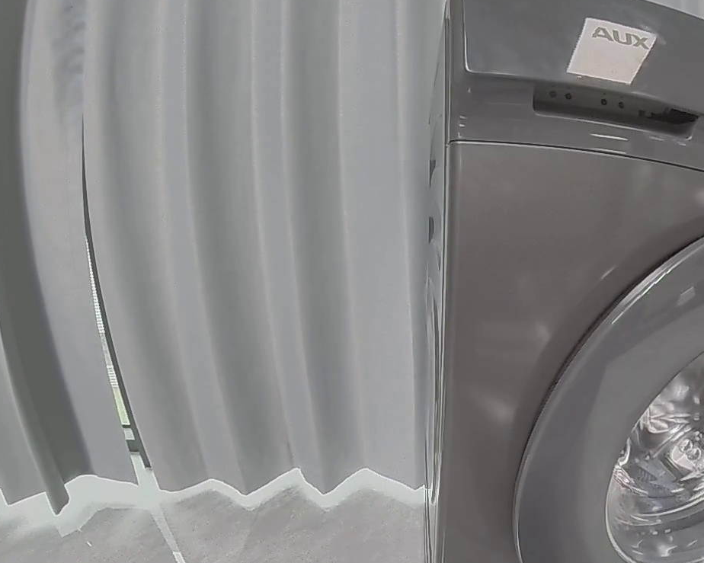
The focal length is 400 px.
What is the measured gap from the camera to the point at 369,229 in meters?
0.77

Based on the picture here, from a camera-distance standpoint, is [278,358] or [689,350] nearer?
[689,350]

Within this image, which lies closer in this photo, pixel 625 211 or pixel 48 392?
pixel 625 211

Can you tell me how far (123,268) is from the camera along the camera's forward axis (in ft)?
2.69

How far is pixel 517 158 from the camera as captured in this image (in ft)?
0.80

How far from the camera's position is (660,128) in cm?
22.2

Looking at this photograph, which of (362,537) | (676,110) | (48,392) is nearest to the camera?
(676,110)

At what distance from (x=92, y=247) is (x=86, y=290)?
9.5 centimetres

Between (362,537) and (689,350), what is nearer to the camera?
(689,350)

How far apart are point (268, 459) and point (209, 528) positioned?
0.22m

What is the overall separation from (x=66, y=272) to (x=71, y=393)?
306mm

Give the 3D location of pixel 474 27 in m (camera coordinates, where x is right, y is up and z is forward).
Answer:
(0.069, 0.163, 0.230)

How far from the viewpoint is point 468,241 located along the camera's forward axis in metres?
0.26

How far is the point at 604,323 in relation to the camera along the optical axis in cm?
22.7

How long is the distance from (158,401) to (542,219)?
0.92 m

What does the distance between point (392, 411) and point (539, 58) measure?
2.375 feet

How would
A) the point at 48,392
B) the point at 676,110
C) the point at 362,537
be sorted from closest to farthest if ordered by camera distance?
1. the point at 676,110
2. the point at 362,537
3. the point at 48,392

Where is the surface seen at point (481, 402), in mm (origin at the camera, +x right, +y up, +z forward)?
(97, -90, 279)

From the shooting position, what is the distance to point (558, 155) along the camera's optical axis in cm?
23.8

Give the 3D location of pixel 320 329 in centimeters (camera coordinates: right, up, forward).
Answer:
(-6.5, -9.6, 81.3)

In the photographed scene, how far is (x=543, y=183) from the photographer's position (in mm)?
244

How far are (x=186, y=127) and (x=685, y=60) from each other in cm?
77.6

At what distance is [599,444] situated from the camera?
24.6cm
